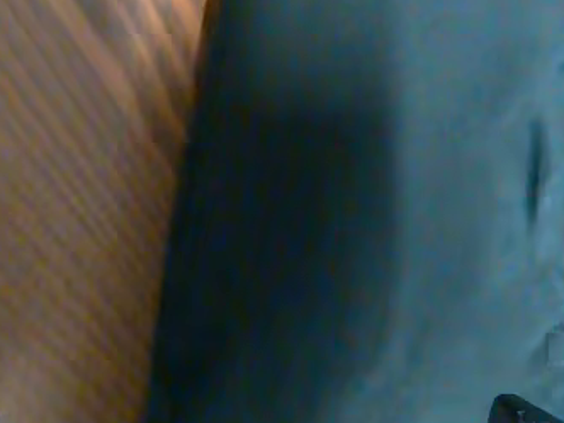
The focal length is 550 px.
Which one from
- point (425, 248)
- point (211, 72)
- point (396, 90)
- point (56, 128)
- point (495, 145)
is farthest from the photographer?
point (495, 145)

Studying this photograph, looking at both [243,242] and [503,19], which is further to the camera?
[503,19]

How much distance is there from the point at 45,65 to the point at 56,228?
1.24 inches

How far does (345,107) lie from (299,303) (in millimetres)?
59

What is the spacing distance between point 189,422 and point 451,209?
128 millimetres

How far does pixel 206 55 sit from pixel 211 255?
0.049 metres

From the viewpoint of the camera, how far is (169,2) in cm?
11.8

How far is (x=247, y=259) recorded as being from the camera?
0.149 m

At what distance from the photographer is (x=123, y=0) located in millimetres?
110

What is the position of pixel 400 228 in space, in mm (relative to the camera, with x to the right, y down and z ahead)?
(40, 6, 195)

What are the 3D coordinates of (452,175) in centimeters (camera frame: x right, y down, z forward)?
(6.4, -1.3, 21.5)

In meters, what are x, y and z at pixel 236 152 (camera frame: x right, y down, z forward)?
(-0.012, -0.015, 0.140)

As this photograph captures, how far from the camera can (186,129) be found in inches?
5.01

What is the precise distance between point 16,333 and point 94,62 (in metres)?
0.056

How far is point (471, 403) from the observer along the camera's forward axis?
243 mm

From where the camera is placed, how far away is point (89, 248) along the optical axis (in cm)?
11.3

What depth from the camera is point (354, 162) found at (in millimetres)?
173

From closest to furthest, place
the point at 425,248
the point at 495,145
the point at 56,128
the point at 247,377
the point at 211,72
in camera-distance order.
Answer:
the point at 56,128 → the point at 211,72 → the point at 247,377 → the point at 425,248 → the point at 495,145

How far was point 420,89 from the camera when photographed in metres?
0.193

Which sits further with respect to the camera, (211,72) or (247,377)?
(247,377)

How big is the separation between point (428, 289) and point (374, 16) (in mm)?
101

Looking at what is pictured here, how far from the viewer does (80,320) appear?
114mm

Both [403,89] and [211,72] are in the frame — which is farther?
[403,89]
